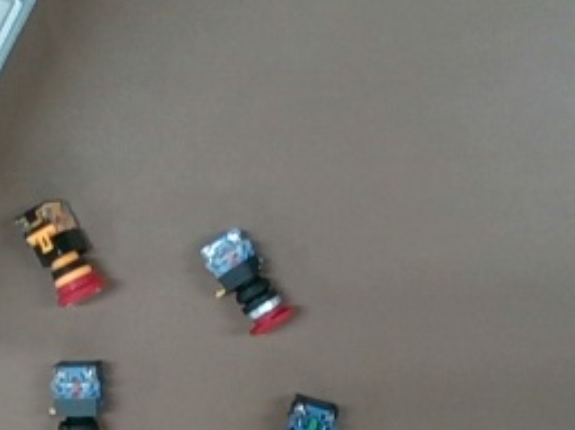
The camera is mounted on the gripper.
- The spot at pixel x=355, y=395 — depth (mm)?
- 671 mm
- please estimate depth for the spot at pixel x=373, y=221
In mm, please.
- 668 mm
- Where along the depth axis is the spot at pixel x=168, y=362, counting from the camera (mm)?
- 664 mm
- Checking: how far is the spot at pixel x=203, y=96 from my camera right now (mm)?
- 660 mm
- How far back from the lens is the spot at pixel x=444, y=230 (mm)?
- 671 mm
